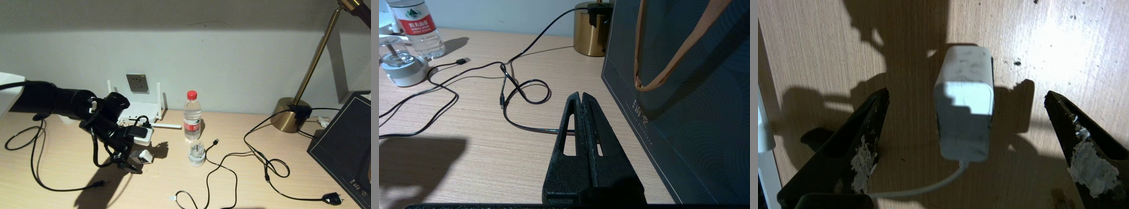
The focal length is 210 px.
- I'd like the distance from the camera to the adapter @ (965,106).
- The adapter @ (965,106) has a depth from the camera of 114 mm.
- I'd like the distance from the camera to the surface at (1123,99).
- The surface at (1123,99) has a depth from the camera of 146 mm.
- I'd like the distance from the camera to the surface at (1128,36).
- The surface at (1128,36) has a depth from the camera of 134 mm.
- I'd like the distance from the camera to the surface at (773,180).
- The surface at (773,180) has a depth from the camera of 212 mm.
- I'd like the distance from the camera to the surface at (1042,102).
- The surface at (1042,102) has a depth from the camera of 157 mm.
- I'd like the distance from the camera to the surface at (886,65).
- The surface at (886,65) has a depth from the camera of 169 mm.
